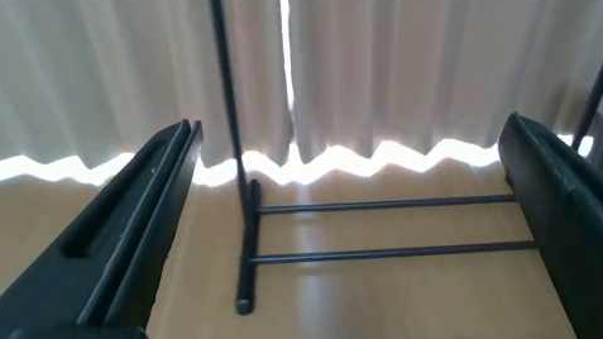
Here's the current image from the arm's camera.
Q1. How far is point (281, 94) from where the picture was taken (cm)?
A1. 116.1cm.

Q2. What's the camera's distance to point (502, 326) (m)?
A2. 0.838m.

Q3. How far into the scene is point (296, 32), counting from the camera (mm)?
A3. 1040mm.

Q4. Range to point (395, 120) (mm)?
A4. 1217mm.

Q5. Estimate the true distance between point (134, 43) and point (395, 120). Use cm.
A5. 74.5cm.

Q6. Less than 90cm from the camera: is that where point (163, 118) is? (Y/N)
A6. N.

